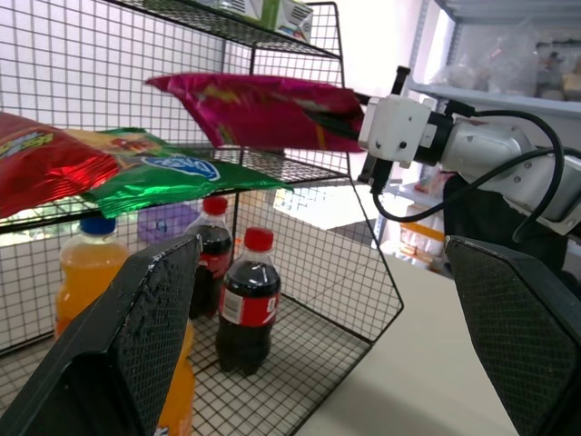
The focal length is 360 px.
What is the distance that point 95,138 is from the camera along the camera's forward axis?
27.9 cm

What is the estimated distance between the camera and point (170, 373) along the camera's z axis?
7.8cm

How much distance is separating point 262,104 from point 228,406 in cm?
27.9

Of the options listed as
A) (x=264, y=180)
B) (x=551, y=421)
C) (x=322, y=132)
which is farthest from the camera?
(x=322, y=132)

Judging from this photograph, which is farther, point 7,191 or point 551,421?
point 7,191

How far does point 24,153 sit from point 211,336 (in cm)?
29.7

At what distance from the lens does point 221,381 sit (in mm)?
353

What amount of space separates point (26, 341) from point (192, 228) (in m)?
0.197

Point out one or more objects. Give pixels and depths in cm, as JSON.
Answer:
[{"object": "pink bag", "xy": [263, 110], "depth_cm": 32.6}]

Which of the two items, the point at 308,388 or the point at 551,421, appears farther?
the point at 308,388

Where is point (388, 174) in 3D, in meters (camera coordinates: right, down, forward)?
(0.085, -0.041, 0.315)

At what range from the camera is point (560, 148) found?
27.3 cm

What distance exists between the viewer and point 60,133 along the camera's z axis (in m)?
0.181

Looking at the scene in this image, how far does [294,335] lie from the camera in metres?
0.435

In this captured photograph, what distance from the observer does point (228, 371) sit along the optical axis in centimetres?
36.1

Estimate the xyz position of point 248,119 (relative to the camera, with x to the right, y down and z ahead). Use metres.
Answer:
(-0.040, -0.096, 0.333)

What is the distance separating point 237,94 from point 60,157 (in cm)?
18.8

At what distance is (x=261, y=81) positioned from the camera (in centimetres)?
31.3
